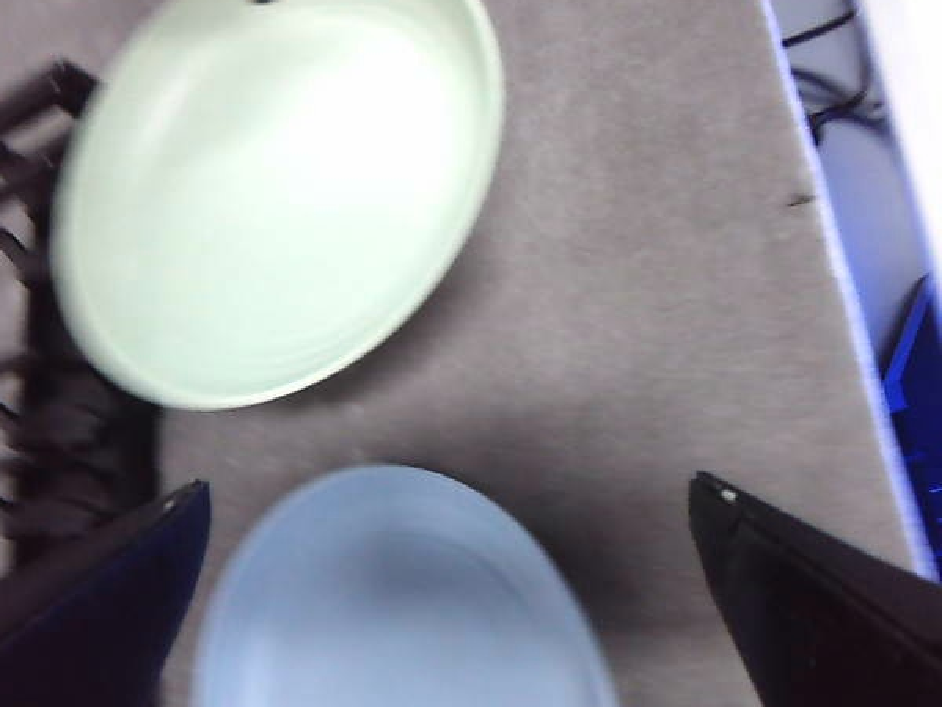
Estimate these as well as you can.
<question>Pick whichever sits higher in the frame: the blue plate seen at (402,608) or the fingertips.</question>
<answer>The fingertips</answer>
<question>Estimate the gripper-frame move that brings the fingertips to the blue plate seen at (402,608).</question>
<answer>22 millimetres left; 146 millimetres down; 144 millimetres forward</answer>
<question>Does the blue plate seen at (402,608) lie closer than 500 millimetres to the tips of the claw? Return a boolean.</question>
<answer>True</answer>
